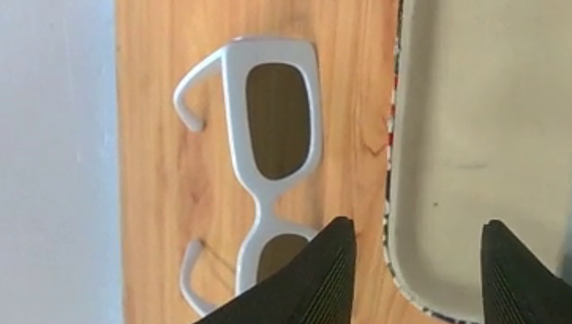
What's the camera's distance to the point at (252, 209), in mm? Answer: ~389 millimeters.
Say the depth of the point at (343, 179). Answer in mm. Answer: ~305 millimeters.
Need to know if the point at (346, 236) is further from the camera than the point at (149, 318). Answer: No.
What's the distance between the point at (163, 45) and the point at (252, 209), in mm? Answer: ~145 millimeters.
